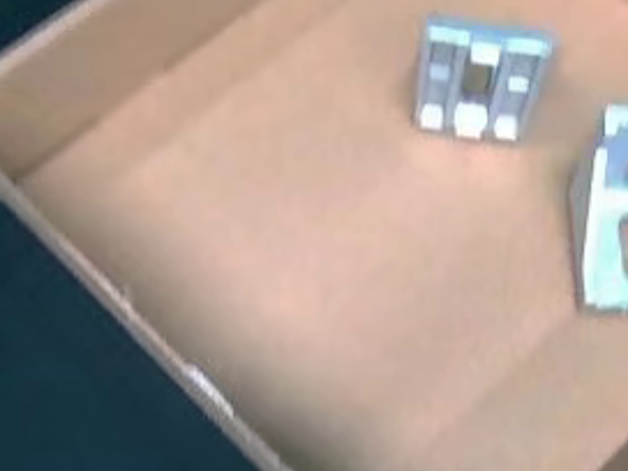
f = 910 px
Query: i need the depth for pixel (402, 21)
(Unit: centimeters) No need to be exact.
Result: 31 centimeters
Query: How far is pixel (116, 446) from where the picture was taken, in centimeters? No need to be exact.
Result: 24 centimeters
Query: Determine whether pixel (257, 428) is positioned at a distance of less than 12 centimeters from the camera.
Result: no
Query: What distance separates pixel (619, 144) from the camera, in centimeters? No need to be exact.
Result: 25 centimeters
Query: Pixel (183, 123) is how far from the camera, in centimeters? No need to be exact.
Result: 29 centimeters
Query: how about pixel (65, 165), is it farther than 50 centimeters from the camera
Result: no
